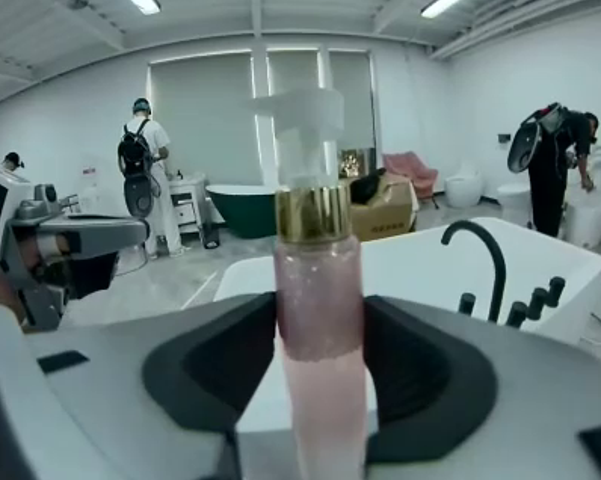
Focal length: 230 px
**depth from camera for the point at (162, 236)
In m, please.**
about 2.81m

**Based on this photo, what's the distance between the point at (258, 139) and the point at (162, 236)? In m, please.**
about 1.86m

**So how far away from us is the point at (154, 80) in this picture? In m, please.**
about 2.45m

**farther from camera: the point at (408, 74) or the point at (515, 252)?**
the point at (408, 74)

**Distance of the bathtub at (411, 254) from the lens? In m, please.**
about 0.94m

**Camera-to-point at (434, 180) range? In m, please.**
about 2.87m

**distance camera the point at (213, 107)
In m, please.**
about 2.74m

